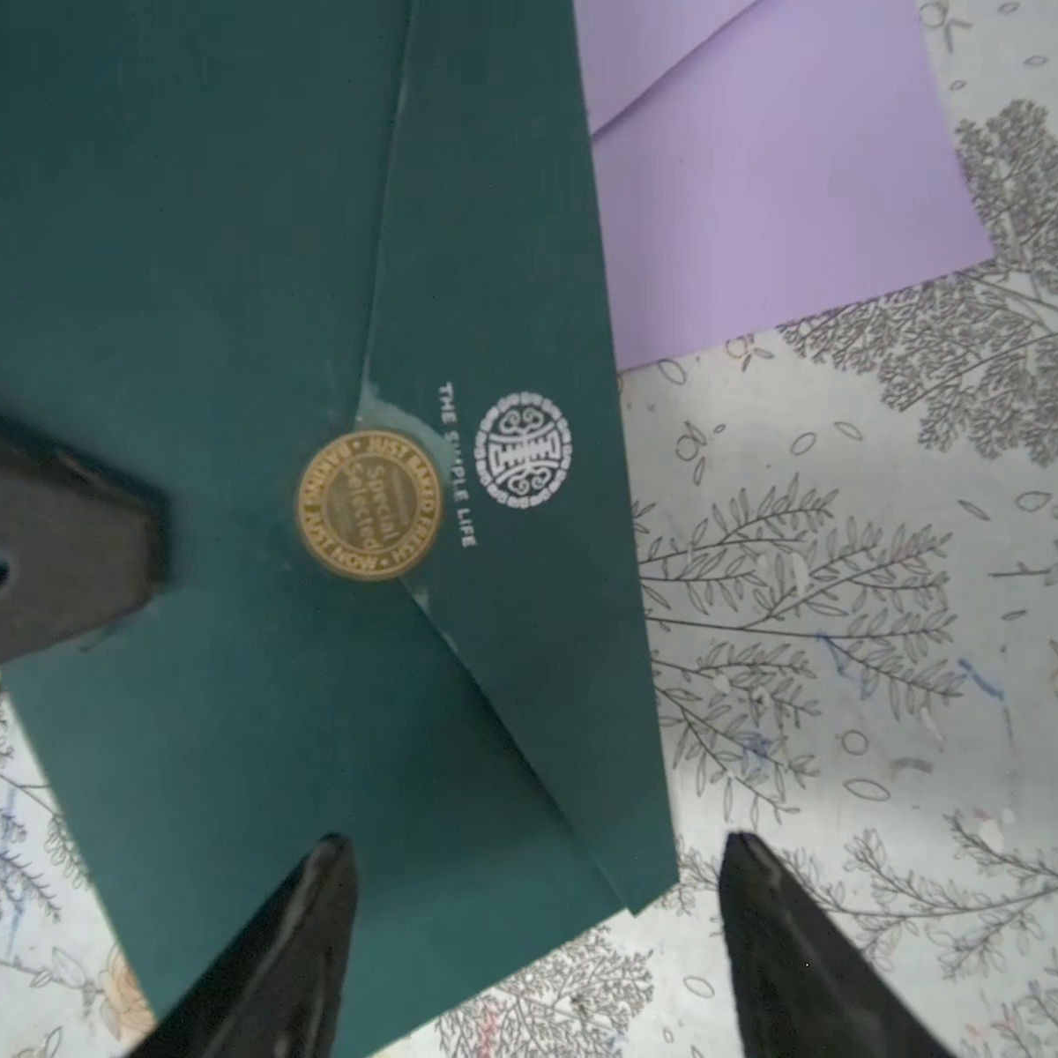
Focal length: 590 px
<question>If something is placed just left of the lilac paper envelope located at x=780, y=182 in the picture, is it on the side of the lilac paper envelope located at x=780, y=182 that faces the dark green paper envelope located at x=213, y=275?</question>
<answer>yes</answer>
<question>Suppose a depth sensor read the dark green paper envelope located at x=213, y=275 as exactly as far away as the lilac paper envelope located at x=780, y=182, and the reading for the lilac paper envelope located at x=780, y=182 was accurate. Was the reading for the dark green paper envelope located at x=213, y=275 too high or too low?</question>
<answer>too high</answer>
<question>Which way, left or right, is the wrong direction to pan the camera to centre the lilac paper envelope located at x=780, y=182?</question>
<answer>left</answer>
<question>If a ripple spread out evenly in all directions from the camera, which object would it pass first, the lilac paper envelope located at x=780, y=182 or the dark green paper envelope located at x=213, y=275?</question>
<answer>the dark green paper envelope</answer>
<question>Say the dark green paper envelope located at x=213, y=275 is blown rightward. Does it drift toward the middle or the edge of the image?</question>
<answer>the middle</answer>
